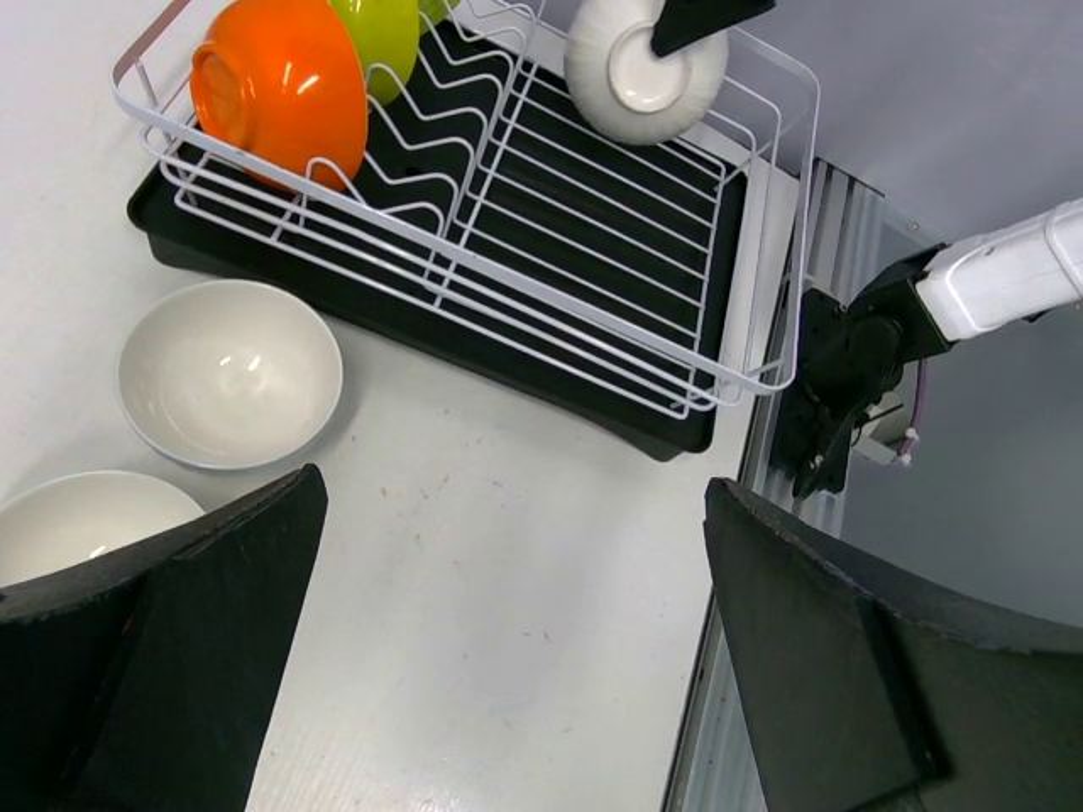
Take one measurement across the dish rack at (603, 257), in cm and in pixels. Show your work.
Physical span ≈ 51.0 cm
Opposite edges: (142, 141), (807, 239)
Apparent span = sqrt((807 - 142)^2 + (239 - 141)^2) = 672 px
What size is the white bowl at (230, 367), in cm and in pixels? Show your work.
Physical span ≈ 11.1 cm
Opposite edges: (230, 281), (230, 469)
Apparent span = 469 - 281 = 188 px
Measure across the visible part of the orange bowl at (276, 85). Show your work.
Physical span ≈ 10.0 cm
Opposite edges: (190, 88), (364, 88)
Apparent span = 364 - 190 = 174 px
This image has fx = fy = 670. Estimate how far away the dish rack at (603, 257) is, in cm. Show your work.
Depth = focal length * physical span / apparent span = 670 * 51.0 / 672 = 50.8 cm
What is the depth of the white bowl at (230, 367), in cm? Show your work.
Depth = focal length * physical span / apparent span = 670 * 11.1 / 188 = 39.6 cm
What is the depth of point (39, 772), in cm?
6.9
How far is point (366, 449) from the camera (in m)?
0.444
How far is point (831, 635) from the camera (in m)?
0.085
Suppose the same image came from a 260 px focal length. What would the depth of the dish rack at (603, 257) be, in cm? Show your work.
Depth = focal length * physical span / apparent span = 260 * 51.0 / 672 = 19.7 cm
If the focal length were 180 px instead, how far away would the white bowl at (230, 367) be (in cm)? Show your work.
Depth = focal length * physical span / apparent span = 180 * 11.1 / 188 = 10.6 cm
